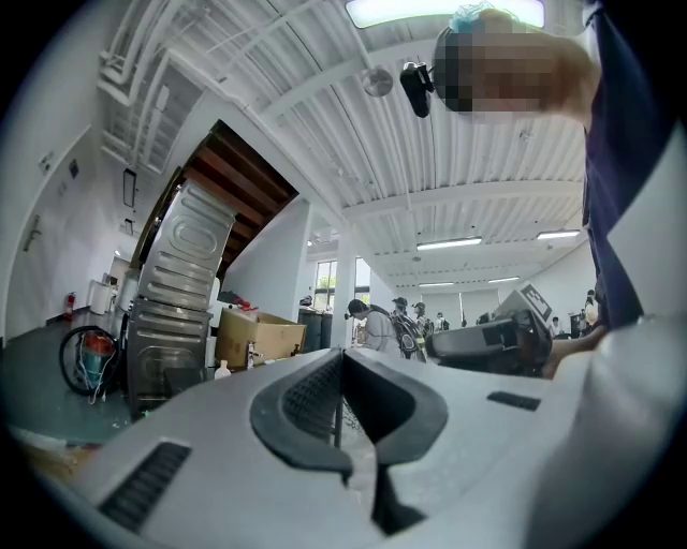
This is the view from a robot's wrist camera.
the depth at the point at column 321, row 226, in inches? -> 109.6 in
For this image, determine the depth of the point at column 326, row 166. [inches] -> 68.7 in
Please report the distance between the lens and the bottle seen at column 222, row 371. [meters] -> 0.569 m
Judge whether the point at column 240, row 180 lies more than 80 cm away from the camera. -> yes
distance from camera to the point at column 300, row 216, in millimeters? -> 2051 mm
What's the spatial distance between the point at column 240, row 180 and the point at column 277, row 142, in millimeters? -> 694 mm
